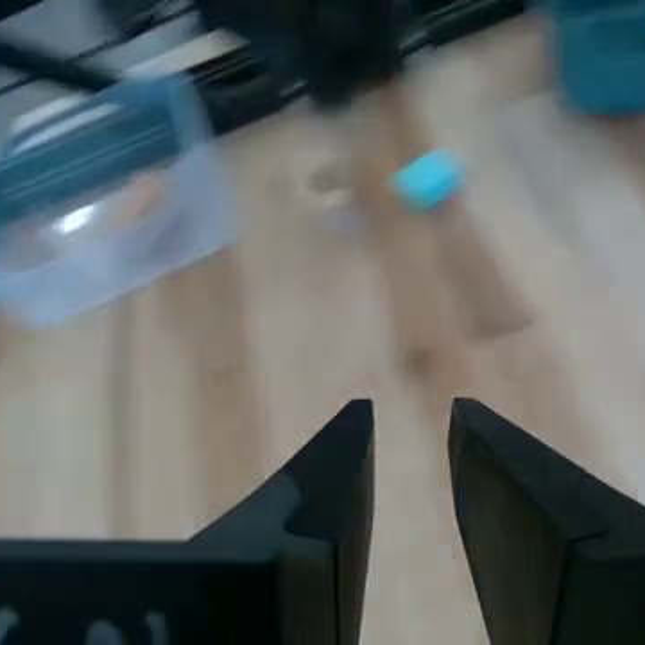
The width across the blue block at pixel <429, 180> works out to 4.4 centimeters.
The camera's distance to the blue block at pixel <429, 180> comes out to 38.8 centimeters.
